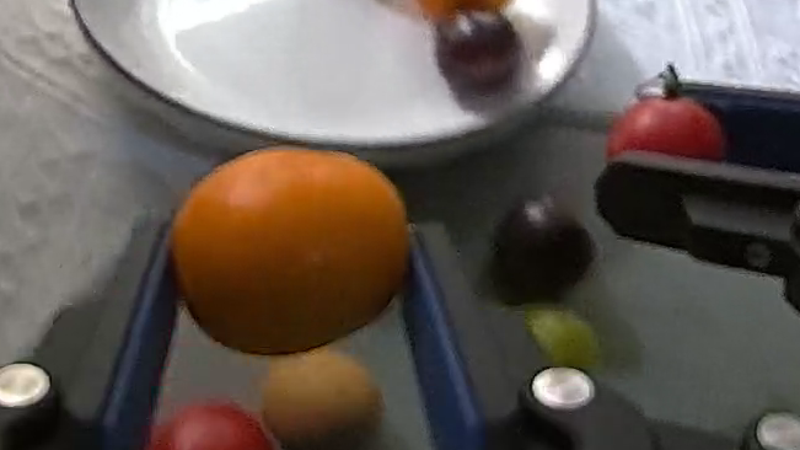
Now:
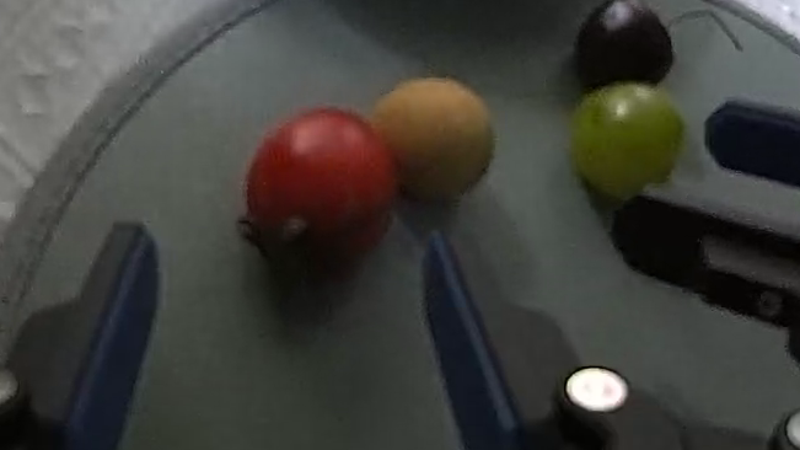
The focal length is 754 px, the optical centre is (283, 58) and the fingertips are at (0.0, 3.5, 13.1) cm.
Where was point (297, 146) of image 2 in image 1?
out of view
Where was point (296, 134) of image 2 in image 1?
[179, 435]
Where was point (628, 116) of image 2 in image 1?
[544, 332]
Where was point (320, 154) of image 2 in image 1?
out of view
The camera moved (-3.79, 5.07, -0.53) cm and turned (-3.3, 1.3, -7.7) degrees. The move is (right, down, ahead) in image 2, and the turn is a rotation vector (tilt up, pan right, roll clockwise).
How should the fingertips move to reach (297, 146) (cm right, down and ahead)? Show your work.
Same point in image 1: out of view, so can't triangulate
Depth ≈ 14.2 cm
Right of the camera = (x - centre x) × depth / focal length = (297 - 283) × 14.2 / 754 = 0.3 cm
Down from the camera = (y - centre y) × depth / focal length = (146 - 58) × 14.2 / 754 = 1.7 cm
From the fingertips = (right, down, depth) - fingertips = (0.3, 1.7, 14.2) - (0.0, 3.5, 13.1) = (0.3, -1.8, 1.1) cm
Between the fingers? no
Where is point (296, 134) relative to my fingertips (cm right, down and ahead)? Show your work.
Same point in image 1: (179, 435)
Lens distortion: too large to triangulate
Depth ≈ 14.5 cm
Right of the camera = (x - centre x) × depth / focal length = (296 - 283) × 14.5 / 754 = 0.2 cm
Down from the camera = (y - centre y) × depth / focal length = (134 - 58) × 14.5 / 754 = 1.5 cm
From the fingertips = (right, down, depth) - fingertips = (0.2, 1.5, 14.5) - (0.0, 3.5, 13.1) = (0.2, -2.0, 1.4) cm
Between the fingers? no
